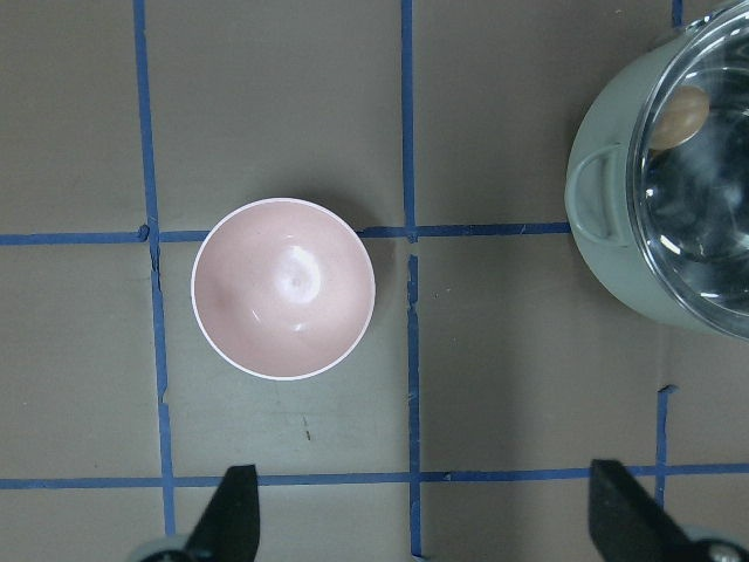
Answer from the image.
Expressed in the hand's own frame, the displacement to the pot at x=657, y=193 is 22 cm to the right, 10 cm up and 32 cm forward.
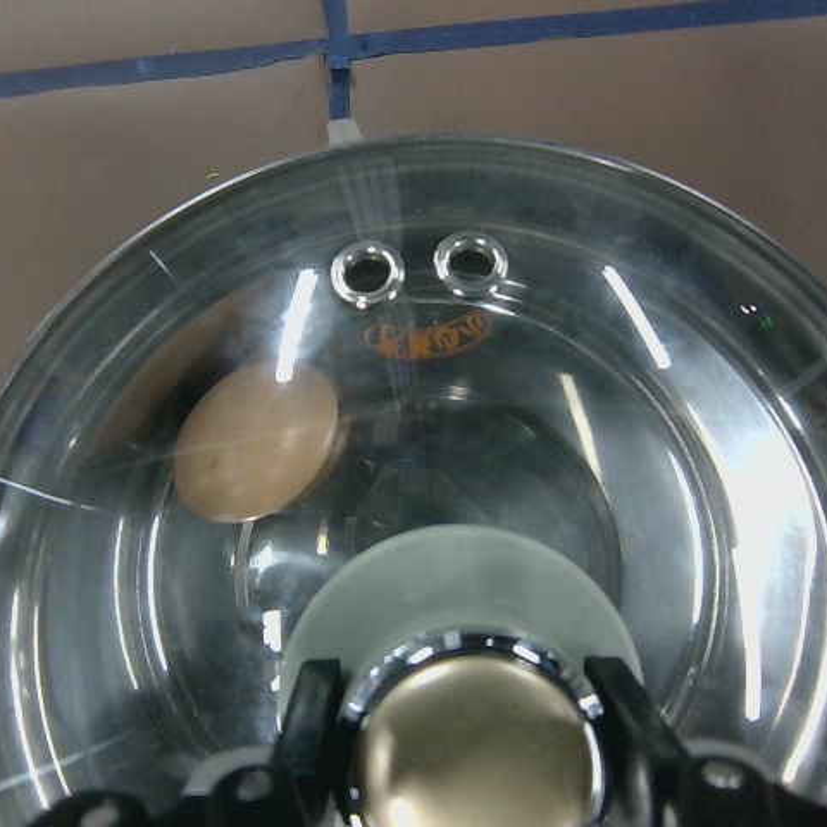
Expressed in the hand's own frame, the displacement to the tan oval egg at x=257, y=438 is 5 cm to the left, 4 cm up and 8 cm forward.
